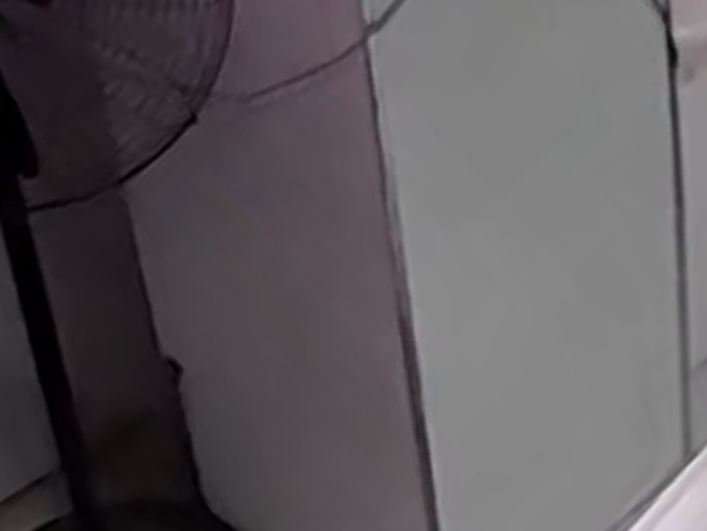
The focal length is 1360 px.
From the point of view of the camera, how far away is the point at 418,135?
161.8cm

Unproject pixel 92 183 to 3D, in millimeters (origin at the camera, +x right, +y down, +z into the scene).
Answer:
(-318, -100, 1659)

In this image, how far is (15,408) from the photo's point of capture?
2037mm

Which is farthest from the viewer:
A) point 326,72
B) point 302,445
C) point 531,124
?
point 302,445

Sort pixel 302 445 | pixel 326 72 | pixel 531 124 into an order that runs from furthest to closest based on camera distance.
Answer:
pixel 302 445 > pixel 531 124 > pixel 326 72

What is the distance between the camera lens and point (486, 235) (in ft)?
5.83

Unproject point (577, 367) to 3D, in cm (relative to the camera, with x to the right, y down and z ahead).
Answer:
(31.9, 14.5, 195.3)

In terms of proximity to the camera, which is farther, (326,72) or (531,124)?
(531,124)

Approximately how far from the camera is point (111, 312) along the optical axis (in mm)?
1922

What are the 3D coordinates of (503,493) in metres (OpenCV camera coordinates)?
(0.212, 0.320, 1.945)

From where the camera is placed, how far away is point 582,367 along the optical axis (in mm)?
1957

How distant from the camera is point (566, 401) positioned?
196.2 centimetres

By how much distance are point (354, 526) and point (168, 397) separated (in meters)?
0.35

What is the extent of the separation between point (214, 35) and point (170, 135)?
13.9 cm

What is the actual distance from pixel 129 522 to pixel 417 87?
0.92 metres

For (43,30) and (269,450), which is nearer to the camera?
(43,30)

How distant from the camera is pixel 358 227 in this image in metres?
1.70

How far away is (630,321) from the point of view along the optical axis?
1.96m

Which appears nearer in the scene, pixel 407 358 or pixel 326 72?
pixel 326 72

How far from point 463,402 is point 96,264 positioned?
20.80 inches

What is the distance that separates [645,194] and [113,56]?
76.2 cm

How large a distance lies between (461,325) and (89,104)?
570 millimetres

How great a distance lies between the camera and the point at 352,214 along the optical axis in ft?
5.54
